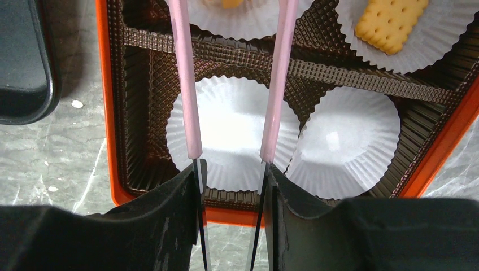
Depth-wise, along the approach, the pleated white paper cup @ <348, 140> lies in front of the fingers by 4.5 centimetres.
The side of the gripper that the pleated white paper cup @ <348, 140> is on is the right.
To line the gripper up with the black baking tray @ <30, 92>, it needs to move 14.9 centimetres to the left.
